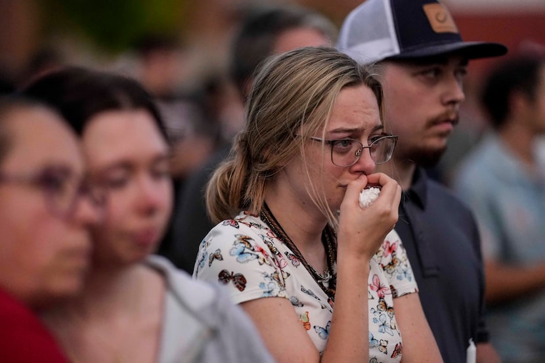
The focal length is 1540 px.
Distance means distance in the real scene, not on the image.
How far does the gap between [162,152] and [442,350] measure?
91.1 inches

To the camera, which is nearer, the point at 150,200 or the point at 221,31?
the point at 150,200

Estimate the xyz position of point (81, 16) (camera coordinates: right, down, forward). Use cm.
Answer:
(-396, -341, 3181)

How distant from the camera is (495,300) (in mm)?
8727

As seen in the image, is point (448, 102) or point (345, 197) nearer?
point (345, 197)

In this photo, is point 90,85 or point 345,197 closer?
point 90,85

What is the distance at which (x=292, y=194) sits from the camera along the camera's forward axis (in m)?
4.60

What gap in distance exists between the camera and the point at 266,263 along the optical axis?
13.7ft

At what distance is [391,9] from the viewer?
641 cm

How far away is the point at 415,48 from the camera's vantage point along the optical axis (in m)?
6.19

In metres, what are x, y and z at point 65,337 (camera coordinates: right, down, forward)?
(-0.42, 0.31, 3.11)

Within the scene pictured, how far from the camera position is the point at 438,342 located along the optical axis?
525 centimetres

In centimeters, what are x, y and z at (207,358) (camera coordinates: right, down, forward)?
(-14, 37, 318)

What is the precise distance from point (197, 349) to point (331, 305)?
1.29 metres

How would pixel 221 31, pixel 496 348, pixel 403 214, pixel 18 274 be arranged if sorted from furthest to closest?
pixel 221 31, pixel 496 348, pixel 403 214, pixel 18 274

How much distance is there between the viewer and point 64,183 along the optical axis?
290 cm

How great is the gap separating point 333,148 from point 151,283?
120 centimetres

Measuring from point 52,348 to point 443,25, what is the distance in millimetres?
3865

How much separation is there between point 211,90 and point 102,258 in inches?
573

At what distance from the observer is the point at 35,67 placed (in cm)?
1335

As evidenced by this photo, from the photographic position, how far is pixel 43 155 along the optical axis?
2828 mm

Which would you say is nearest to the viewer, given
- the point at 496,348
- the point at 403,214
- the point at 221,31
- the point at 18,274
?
the point at 18,274

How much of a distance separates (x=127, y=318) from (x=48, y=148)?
514 mm
